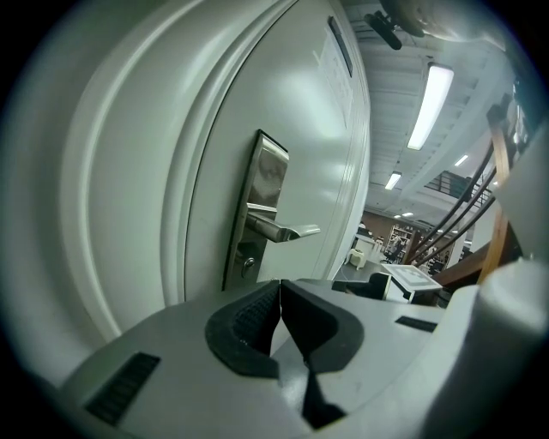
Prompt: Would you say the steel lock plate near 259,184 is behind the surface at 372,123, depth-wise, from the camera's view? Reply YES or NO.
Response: NO

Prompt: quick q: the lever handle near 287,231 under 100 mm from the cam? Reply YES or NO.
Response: NO

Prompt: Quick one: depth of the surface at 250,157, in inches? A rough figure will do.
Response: Roughly 6 in

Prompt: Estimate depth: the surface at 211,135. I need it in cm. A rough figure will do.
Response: Roughly 11 cm

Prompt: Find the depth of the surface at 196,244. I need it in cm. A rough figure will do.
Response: Roughly 14 cm

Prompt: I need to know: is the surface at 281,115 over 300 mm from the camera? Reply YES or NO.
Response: NO

